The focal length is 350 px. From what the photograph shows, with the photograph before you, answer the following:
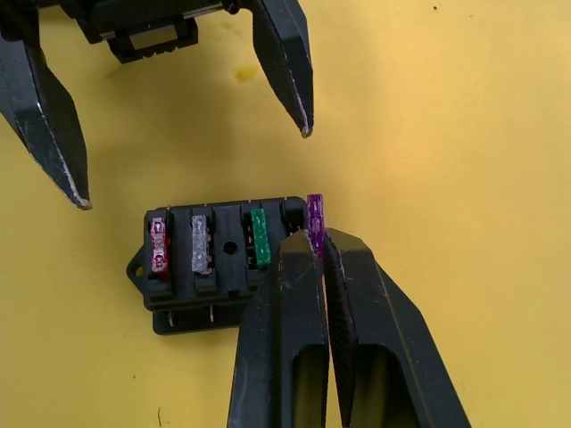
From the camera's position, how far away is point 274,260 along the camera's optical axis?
81mm

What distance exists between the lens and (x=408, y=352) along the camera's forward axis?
0.061 m

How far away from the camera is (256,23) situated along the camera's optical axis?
13.3cm

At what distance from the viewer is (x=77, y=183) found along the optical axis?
0.105m

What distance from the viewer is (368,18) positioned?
0.652 ft

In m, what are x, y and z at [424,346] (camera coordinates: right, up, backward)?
(0.024, -0.024, -0.062)

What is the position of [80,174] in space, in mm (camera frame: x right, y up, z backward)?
(-66, 12, -110)

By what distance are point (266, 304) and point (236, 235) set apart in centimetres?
6.1

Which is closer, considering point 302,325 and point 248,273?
point 302,325

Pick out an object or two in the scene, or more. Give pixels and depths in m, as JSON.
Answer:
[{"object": "purple fuse", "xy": [315, 225], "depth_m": 0.112}]

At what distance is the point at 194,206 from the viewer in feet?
0.442

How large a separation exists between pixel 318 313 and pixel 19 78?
0.352ft

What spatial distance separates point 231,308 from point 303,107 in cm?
7.9

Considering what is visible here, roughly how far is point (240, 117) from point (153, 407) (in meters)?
0.126

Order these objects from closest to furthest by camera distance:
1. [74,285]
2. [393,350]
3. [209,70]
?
1. [393,350]
2. [74,285]
3. [209,70]

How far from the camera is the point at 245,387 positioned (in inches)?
2.22

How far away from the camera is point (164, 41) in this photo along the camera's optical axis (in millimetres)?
142

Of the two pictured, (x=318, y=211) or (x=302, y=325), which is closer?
(x=302, y=325)
